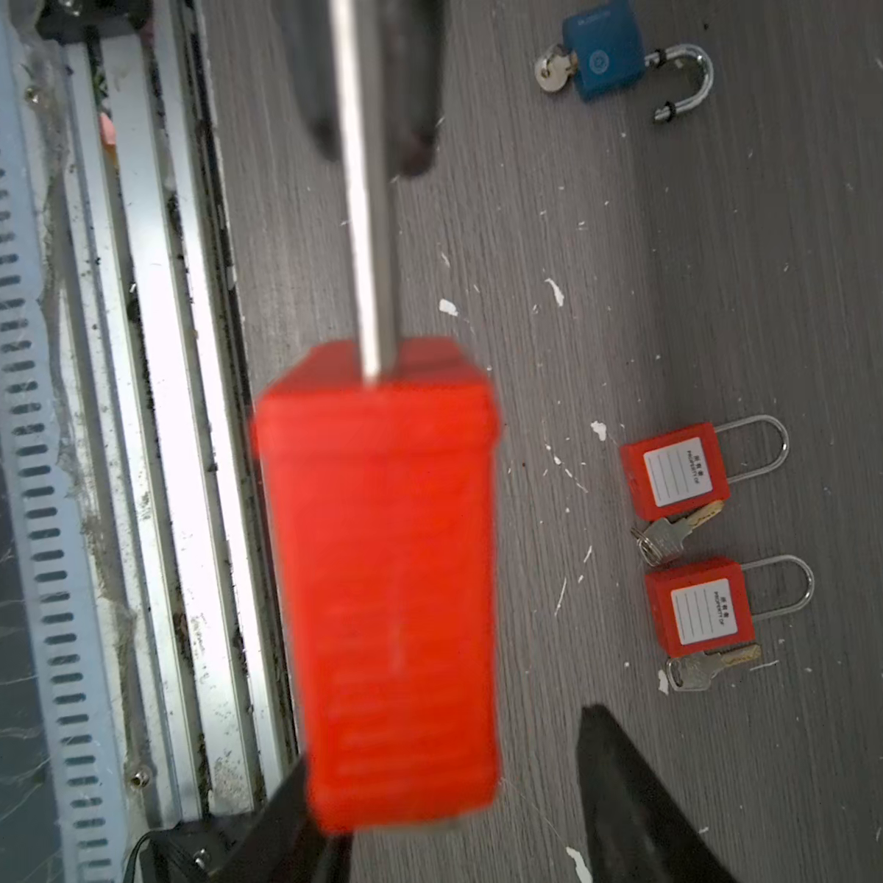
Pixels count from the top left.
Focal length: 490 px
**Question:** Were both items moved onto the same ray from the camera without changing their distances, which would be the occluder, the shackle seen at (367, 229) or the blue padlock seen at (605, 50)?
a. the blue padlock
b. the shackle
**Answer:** b. the shackle

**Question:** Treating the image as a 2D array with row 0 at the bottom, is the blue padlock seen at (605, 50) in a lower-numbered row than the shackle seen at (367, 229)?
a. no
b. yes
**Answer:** a. no

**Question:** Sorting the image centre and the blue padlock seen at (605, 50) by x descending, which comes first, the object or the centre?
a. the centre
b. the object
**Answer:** b. the object

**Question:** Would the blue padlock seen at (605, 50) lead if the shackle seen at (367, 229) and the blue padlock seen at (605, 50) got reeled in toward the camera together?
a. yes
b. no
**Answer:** b. no

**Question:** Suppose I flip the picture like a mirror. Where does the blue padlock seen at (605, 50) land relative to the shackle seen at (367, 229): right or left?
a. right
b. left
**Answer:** b. left

